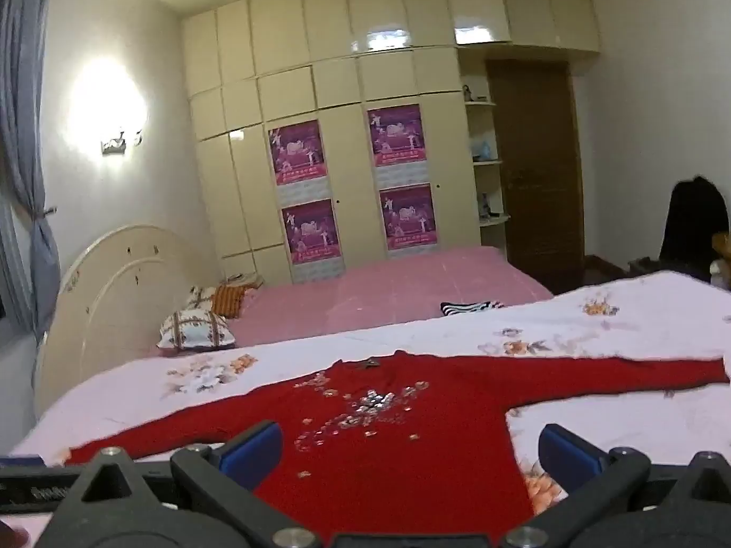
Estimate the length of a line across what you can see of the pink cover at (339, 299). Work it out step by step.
True span: about 125.7 cm
Opposite edges: (241, 315), (519, 271)
Apparent span = sqrt((519 - 241)^2 + (315 - 271)^2) = 281 px
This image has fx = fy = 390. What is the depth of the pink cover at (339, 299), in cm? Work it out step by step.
Distance from the camera = focal length * true span / apparent span = 390 * 125.7 / 281 = 174.5 cm
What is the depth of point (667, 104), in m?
1.83
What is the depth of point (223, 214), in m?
2.59
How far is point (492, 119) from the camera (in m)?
2.79
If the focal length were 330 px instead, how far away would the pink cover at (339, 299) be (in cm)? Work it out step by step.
Distance from the camera = focal length * true span / apparent span = 330 * 125.7 / 281 = 147.6 cm
